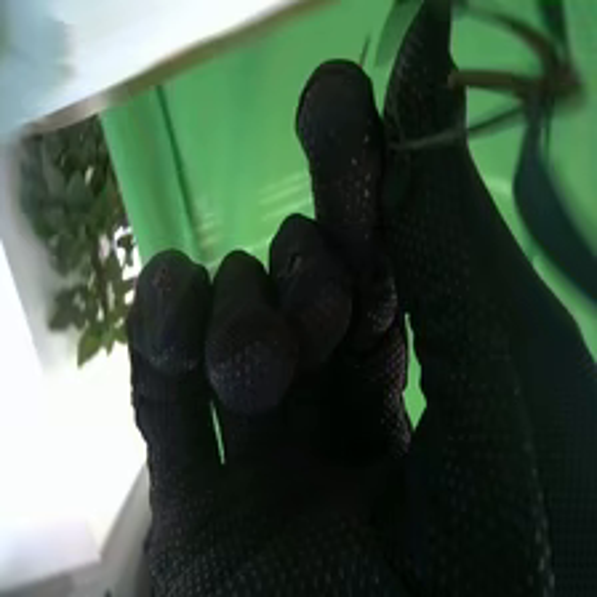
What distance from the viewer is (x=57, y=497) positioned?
8.551 feet

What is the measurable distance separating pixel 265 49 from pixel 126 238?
7.479ft

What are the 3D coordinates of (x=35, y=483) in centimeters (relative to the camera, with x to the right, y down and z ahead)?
(-228.0, 90.6, 256.7)

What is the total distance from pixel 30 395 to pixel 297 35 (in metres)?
2.771

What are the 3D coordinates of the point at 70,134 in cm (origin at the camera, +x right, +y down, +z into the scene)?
(-188.6, -74.4, 243.8)

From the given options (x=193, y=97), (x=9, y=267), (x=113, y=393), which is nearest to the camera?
(x=193, y=97)

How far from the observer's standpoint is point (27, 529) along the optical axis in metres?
2.623

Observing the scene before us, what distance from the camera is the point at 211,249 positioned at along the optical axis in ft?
4.104

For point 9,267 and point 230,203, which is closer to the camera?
point 230,203

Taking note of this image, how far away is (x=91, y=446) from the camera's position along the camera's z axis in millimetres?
2838

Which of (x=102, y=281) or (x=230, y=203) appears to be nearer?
(x=230, y=203)

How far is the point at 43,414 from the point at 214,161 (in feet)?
7.807

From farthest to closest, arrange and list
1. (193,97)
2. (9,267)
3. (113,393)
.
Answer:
(113,393) → (9,267) → (193,97)

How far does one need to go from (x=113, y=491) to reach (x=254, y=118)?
296.7cm

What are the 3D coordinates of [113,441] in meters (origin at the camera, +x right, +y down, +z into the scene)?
(-1.950, 0.845, 3.098)

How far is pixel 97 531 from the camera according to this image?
278.8cm

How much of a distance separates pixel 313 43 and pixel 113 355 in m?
3.036

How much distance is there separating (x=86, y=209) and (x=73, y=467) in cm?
128.5

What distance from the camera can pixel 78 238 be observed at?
2504 millimetres

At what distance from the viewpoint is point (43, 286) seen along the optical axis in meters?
2.514

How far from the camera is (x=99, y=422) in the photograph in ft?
9.669

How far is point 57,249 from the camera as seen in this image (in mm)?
2514

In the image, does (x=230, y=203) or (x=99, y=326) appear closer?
(x=230, y=203)
